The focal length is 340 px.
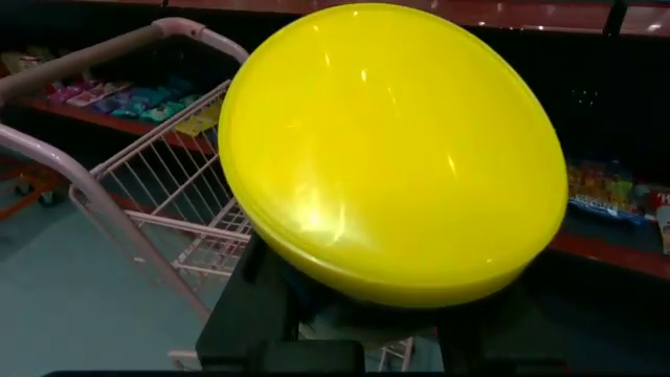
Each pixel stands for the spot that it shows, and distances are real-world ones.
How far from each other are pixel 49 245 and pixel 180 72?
0.923m

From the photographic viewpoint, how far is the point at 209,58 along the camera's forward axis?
1.260 m

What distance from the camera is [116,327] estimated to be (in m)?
1.187

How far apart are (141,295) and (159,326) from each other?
15.7cm

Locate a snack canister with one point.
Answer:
(387, 147)

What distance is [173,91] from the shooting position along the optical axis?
4.313 feet

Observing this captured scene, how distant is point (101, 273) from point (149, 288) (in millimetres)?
241

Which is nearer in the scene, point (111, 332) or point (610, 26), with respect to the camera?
point (610, 26)

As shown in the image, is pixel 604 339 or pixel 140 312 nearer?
pixel 604 339

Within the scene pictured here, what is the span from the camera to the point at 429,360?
989 mm

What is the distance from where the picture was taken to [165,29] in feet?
2.185

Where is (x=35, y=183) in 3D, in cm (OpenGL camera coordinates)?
(-147.8, 3.4, -173.2)

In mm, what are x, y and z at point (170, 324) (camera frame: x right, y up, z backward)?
(-549, -459, -1185)

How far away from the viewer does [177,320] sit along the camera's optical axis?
118.9cm

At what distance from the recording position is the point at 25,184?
1.735 metres

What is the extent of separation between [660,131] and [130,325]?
1617 millimetres

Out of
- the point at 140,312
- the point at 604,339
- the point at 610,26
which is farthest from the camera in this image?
the point at 140,312

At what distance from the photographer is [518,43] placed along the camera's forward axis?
0.778 metres
